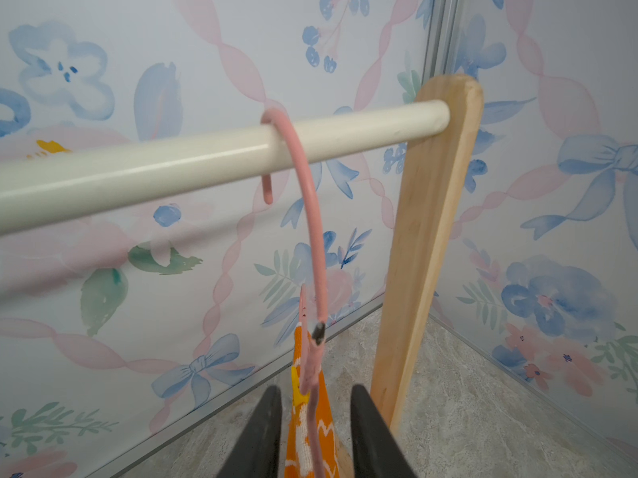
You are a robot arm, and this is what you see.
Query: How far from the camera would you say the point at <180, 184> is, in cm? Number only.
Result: 6.9
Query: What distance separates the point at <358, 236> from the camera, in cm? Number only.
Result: 56.2
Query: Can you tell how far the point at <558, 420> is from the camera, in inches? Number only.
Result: 17.0
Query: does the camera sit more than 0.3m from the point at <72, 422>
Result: yes
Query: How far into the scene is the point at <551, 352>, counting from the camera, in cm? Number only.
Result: 47.9
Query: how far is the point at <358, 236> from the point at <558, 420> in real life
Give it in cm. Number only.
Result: 43.4
